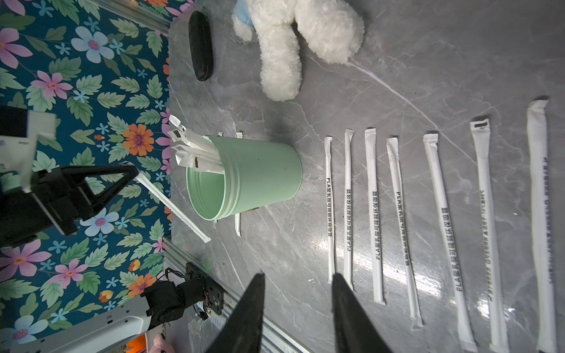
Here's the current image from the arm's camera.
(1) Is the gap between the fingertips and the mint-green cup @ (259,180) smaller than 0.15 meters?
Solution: No.
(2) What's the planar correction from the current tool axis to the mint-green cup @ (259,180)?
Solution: 0.046 meters left, 0.048 meters down.
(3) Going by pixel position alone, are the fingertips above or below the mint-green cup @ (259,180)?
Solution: Below.
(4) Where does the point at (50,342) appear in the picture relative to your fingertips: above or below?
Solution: Below.
